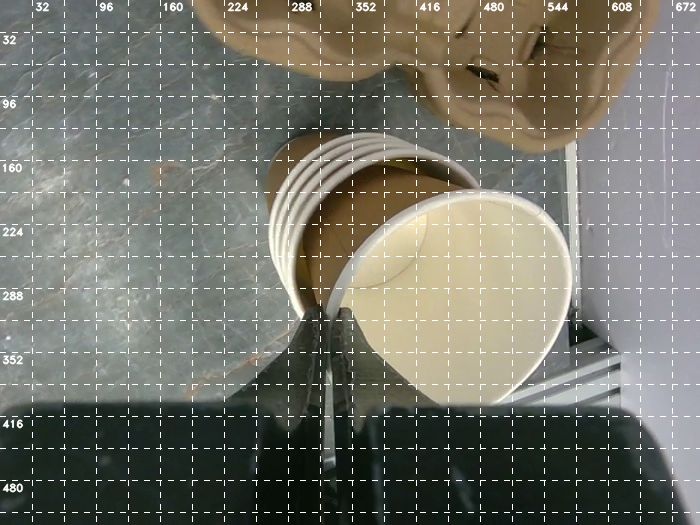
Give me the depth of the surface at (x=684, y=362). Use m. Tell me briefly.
Approximately 0.354 m.
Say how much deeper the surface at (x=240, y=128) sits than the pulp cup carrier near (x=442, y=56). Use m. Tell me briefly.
Roughly 0.063 m farther from the camera.
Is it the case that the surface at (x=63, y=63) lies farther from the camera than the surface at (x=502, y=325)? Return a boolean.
True
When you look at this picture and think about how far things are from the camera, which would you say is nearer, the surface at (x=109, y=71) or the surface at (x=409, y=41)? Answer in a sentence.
The closer one is the surface at (x=409, y=41).
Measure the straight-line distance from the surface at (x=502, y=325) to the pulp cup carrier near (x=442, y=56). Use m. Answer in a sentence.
The distance is about 0.124 m.
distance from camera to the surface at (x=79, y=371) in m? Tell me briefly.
0.319 m from the camera.
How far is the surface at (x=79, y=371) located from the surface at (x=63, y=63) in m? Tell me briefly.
Estimated: 0.199 m.
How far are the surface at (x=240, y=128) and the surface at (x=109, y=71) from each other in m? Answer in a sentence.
I'd say 0.075 m.
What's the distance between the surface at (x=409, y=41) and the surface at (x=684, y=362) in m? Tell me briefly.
Around 0.315 m, point to point.
